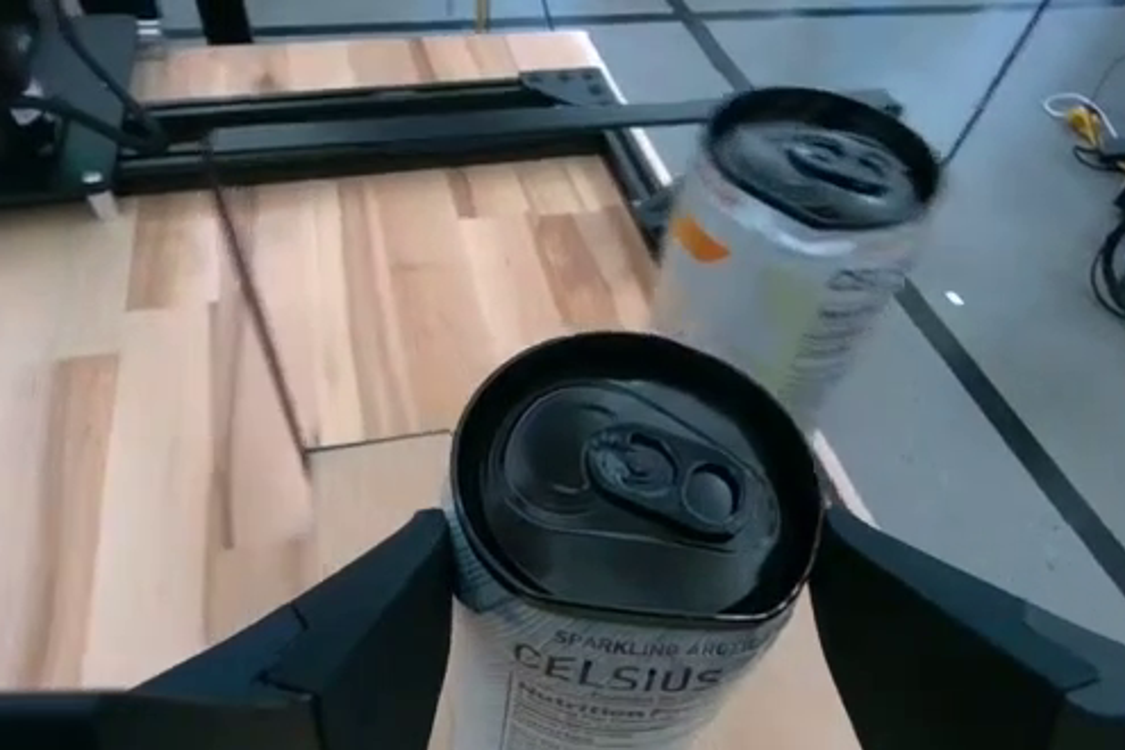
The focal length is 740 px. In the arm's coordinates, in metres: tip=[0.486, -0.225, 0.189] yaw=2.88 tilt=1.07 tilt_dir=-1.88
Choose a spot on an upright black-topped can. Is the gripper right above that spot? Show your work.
Upright black-topped can: pixel (632, 492)
Where the gripper would land: (644, 539)
Offset right in the picture ≈ -0.003 m
Offset up in the picture ≈ 0.002 m
Picture right, in the arm's axes = (cos(yaw), sin(yaw)) = (cos(2.88), sin(2.88)) = (-0.966, 0.259)
Picture up, in the arm's axes = (-sin(yaw), cos(yaw)) = (-0.259, -0.966)
Move = offset right · picture right + offset up · picture up = -0.003 · (-0.966, 0.259) + 0.002 · (-0.259, -0.966) = (0.002, -0.003) m
New position = tip + move = (0.486, -0.225) + (0.002, -0.003) = (0.488, -0.228) m
Length of the move = √(0.002² + (-0.003)²) = 0.004 m
Lined up (within 0.02 m)? 0.004 < 0.02, so yes
